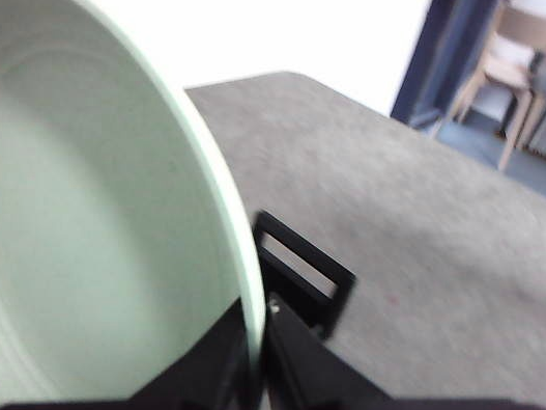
Question: How far off is the surface at x=173, y=158 from the surface at x=280, y=104? Use a full sentence.
Answer: The direct distance between the surface at x=280, y=104 and the surface at x=173, y=158 works out to 77.8cm.

Question: If I'm looking through this camera, how far away is the surface at x=173, y=158? Use a full sentence.
Answer: The distance between the lens and the surface at x=173, y=158 is 13.9cm.

Question: Depth-wise, the surface at x=390, y=70 or the surface at x=153, y=20: which comes first? Use a full sentence.
Answer: The nearer to the camera, of the surface at x=390, y=70 and the surface at x=153, y=20, is the surface at x=153, y=20.

Question: I want to know how far the surface at x=478, y=181 is from the camera. Use a full sentence.
Answer: The distance between the lens and the surface at x=478, y=181 is 82.0cm.

